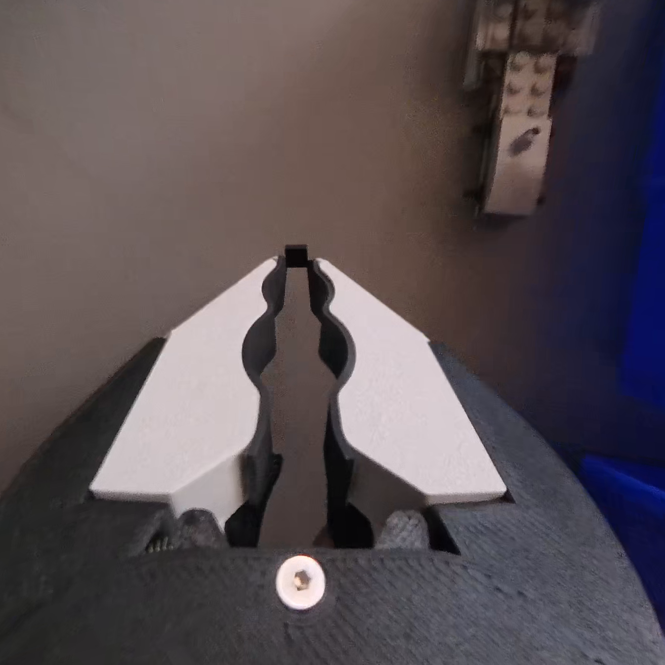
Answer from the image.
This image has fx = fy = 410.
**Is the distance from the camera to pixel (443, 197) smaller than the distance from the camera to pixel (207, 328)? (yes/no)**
No.

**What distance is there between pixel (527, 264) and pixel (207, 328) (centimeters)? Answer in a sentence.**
The actual distance between pixel (527, 264) and pixel (207, 328) is close to 12.8 cm.

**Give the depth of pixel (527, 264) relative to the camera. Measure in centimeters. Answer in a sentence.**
Pixel (527, 264) sits 16.4 cm from the camera.

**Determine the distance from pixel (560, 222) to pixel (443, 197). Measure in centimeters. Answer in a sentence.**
The estimated distance from pixel (443, 197) to pixel (560, 222) is 4.6 cm.

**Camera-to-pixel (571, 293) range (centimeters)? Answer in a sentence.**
The z-distance from the camera to pixel (571, 293) is 16.5 cm.

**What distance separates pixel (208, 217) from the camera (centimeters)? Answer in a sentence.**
In this image, the depth of pixel (208, 217) is roughly 16.2 cm.

